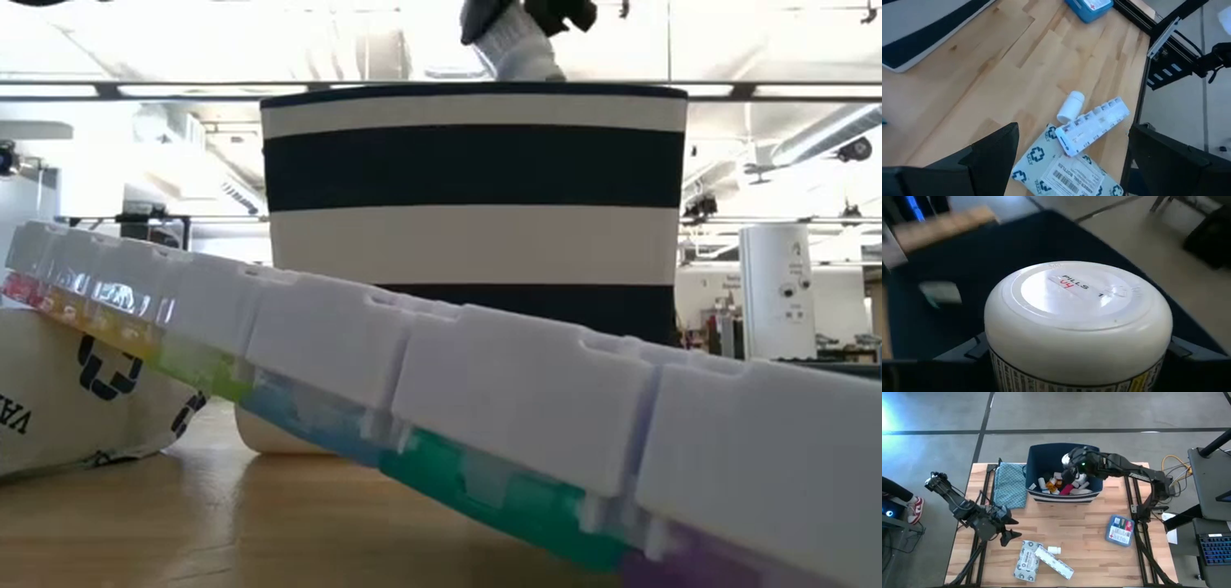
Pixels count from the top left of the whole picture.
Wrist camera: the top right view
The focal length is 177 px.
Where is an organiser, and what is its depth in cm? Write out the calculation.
Location: (1093, 124)
Endpoints: (1086, 112), (1100, 136)
Span in pixels = √((1100 - 1086)² + (136 - 112)²) = 28 px
True span ≈ 5.5 cm
Distance from the camera = focal length · true span / span in pixels = 177 · 5.5 / 28 = 34.8 cm
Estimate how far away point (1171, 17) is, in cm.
59.5
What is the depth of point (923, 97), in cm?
30.0
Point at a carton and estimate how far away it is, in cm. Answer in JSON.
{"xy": [1064, 175], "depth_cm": 30.9}
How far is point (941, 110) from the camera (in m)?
0.304
